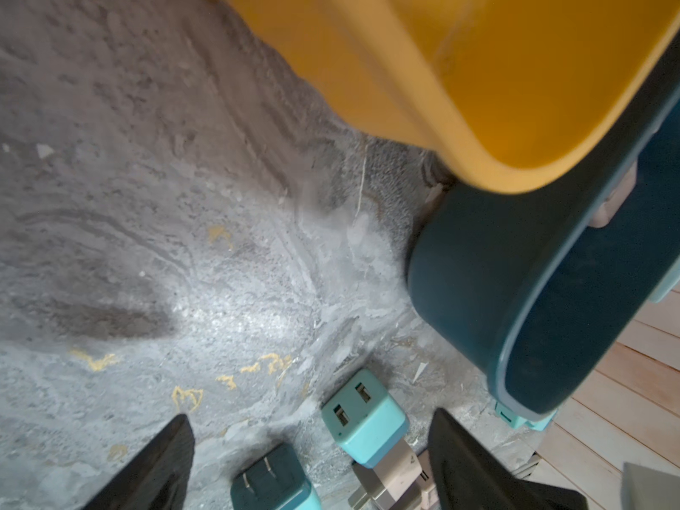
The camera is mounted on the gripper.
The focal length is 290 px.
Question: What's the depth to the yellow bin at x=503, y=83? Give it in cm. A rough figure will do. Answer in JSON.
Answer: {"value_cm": 10}

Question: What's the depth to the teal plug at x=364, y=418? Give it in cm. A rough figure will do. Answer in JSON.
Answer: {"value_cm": 16}

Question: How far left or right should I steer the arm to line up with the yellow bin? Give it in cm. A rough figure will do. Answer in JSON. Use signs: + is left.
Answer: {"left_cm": -7}

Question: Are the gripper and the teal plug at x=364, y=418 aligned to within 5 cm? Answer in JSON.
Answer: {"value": false}

